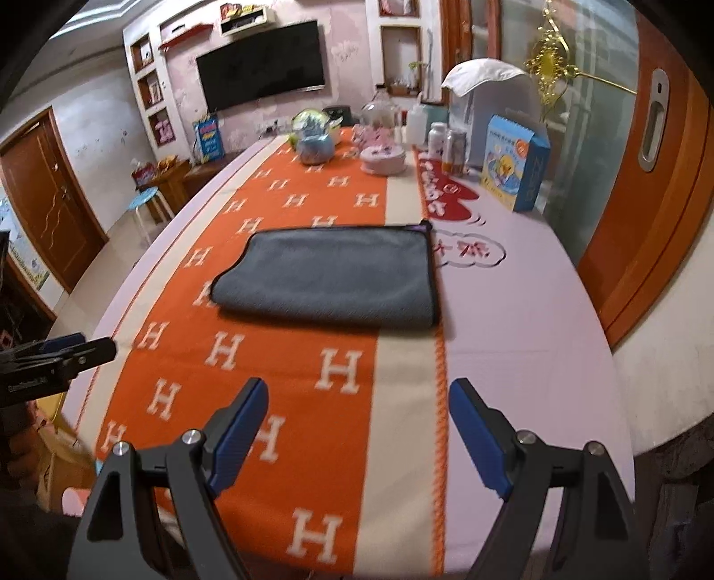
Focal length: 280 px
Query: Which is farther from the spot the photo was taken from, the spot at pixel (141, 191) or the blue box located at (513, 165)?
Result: spot at pixel (141, 191)
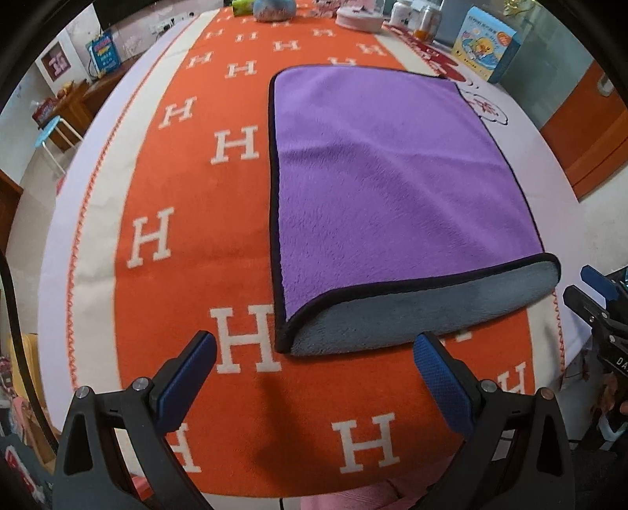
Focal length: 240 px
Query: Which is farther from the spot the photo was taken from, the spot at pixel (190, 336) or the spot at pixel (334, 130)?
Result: spot at pixel (334, 130)
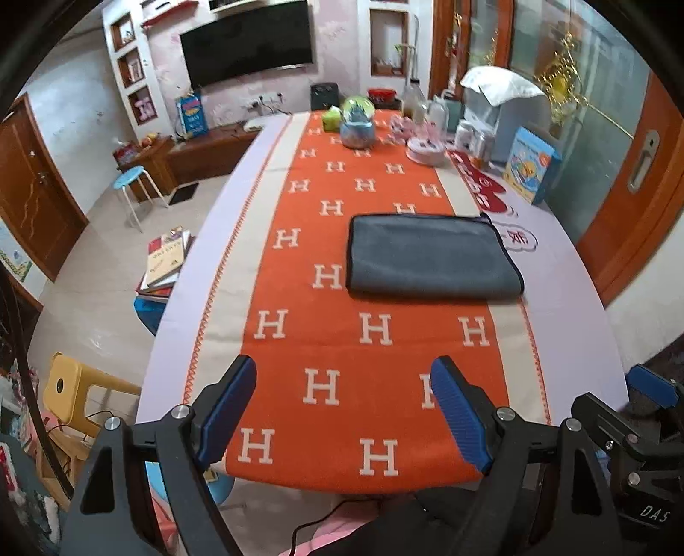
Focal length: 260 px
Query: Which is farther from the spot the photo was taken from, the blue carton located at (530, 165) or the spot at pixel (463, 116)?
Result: spot at pixel (463, 116)
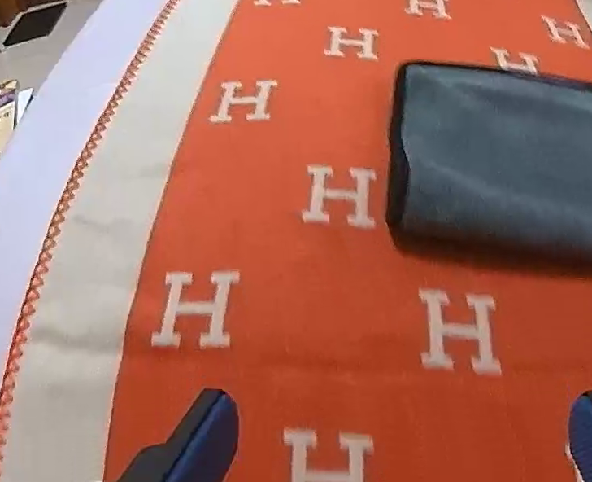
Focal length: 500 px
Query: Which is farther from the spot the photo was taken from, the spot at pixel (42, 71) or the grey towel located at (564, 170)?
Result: spot at pixel (42, 71)
